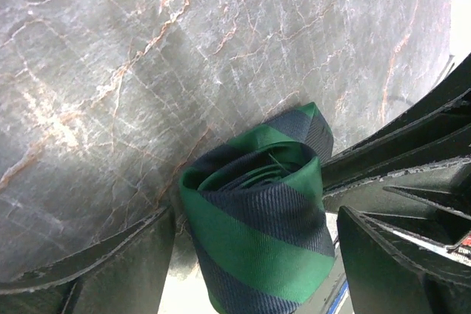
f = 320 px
Q1. Please say distance from gripper finger tip until the dark green-and-navy plaid fabric necktie at 250,194. I need it in meters.
A1. approx. 0.032 m

